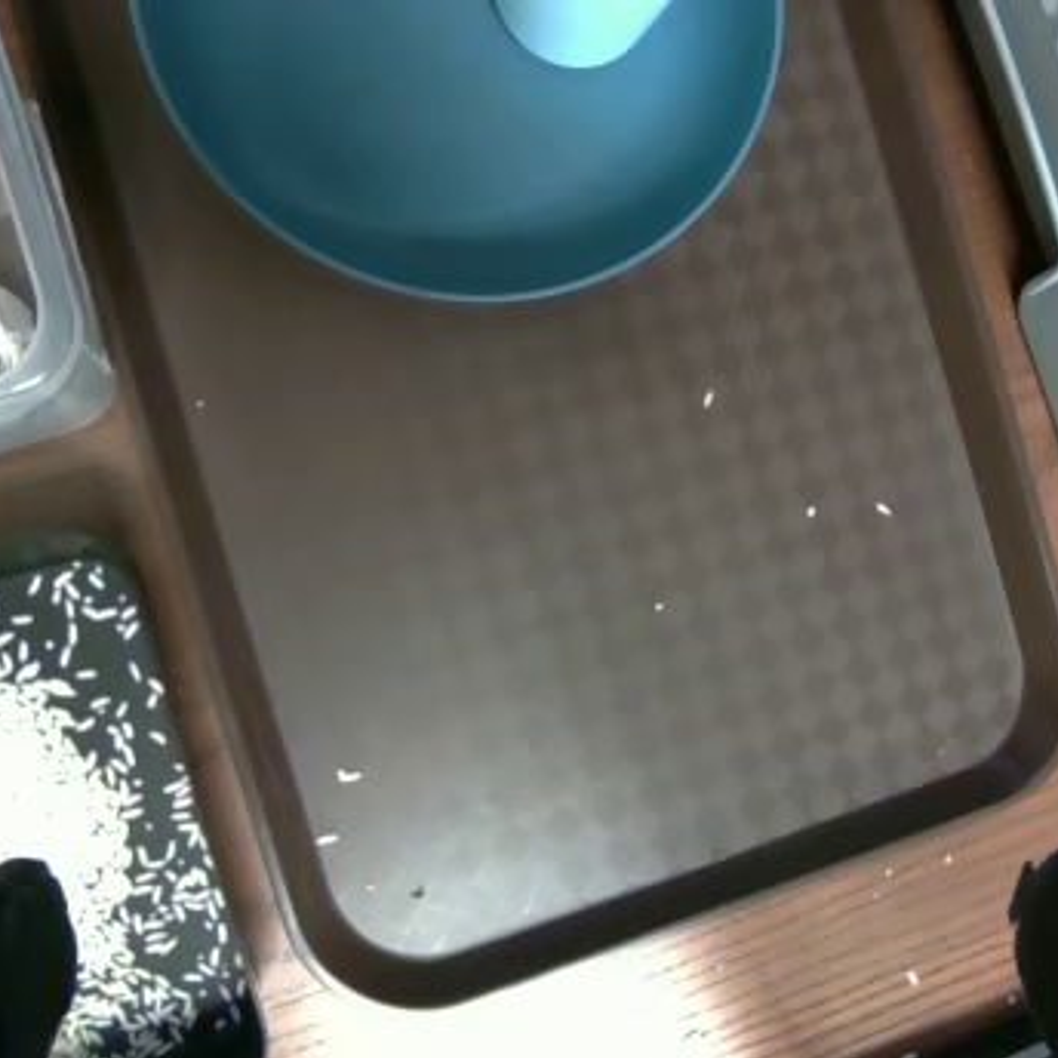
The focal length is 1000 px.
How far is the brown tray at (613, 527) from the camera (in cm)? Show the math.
True size ≈ 29.8 cm
Opposite edges: (181, 516), (984, 327)
Size in pixels = √((984 - 181)² + (516 - 327)²) = 825 px
Distance from the camera = focal length × true size / size in pixels = 1000 × 29.8 / 825 = 36.1 cm
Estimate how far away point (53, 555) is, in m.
0.33
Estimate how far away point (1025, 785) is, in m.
0.37
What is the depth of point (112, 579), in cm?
32.7
